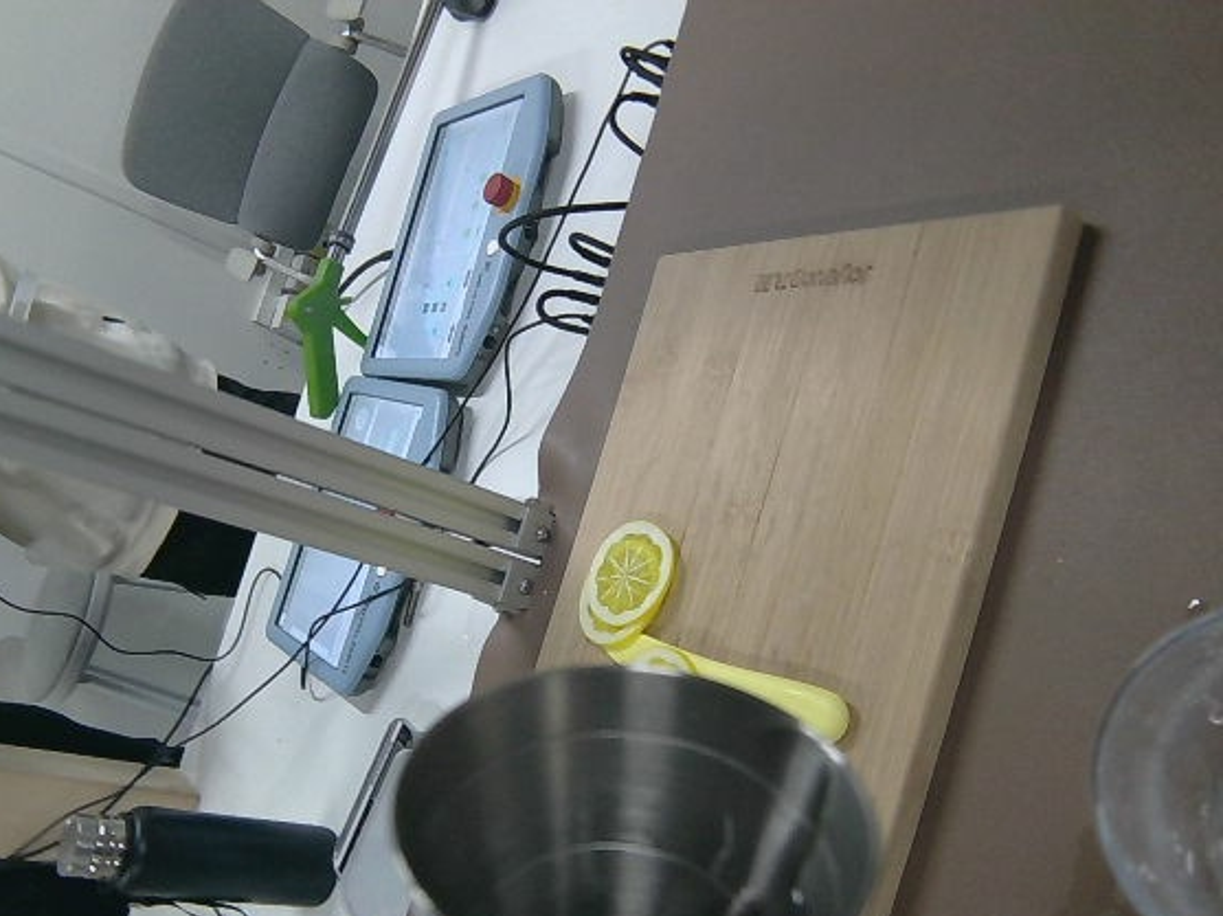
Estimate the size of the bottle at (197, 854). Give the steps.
Real span: about 22.3 cm
Edges: (60, 849), (332, 860)
Span in pixels = sqrt((332 - 60)^2 + (860 - 849)^2) = 272 px
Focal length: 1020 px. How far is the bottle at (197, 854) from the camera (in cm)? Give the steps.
Depth = focal length * real span / span in pixels = 1020 * 22.3 / 272 = 83.6 cm
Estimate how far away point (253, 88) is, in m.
2.056
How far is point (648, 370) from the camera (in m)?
0.575
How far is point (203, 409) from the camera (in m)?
0.500
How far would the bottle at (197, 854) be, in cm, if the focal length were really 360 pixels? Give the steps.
Depth = focal length * real span / span in pixels = 360 * 22.3 / 272 = 29.5 cm
